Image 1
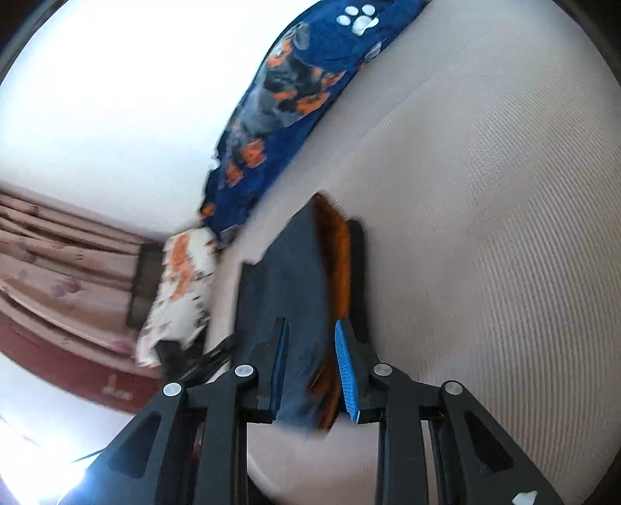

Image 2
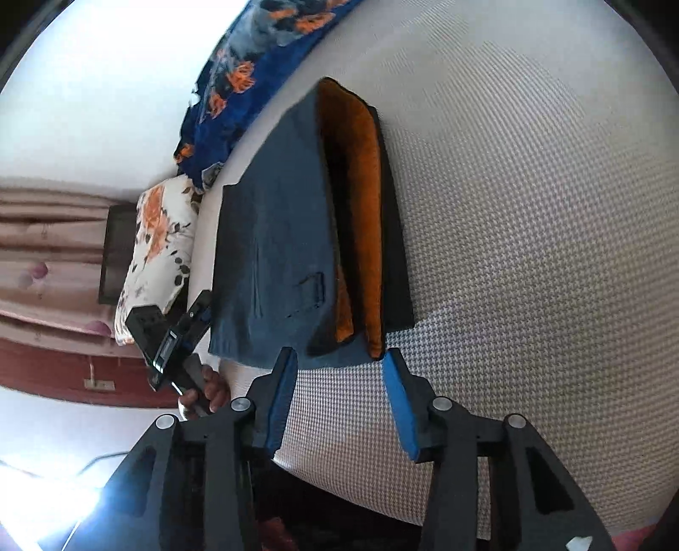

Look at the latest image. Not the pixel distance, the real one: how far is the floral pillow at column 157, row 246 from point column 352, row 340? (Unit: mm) 852 millimetres
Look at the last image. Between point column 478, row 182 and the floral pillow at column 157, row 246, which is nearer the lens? Point column 478, row 182
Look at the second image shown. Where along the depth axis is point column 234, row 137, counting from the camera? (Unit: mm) 485 millimetres
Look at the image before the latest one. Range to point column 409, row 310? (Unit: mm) 141 millimetres
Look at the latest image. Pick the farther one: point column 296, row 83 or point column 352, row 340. Point column 296, row 83
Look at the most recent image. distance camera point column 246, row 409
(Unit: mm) 74 millimetres
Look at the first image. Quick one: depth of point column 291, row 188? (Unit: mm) 411 millimetres
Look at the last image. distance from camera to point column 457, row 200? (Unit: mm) 116 millimetres
